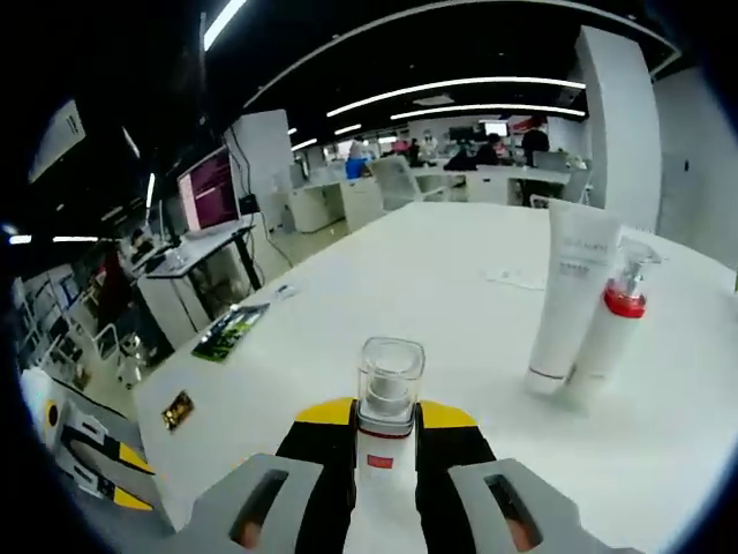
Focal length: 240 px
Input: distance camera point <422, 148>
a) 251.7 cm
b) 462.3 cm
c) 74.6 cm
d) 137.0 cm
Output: b)
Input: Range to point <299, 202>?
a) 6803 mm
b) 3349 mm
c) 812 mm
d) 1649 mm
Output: b)
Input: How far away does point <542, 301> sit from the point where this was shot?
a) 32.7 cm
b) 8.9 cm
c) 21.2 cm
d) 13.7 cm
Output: a)
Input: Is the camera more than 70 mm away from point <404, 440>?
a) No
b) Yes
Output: b)
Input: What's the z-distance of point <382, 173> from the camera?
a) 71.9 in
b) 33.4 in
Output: a)
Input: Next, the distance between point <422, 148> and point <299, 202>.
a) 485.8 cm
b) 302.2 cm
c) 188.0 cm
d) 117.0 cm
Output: b)
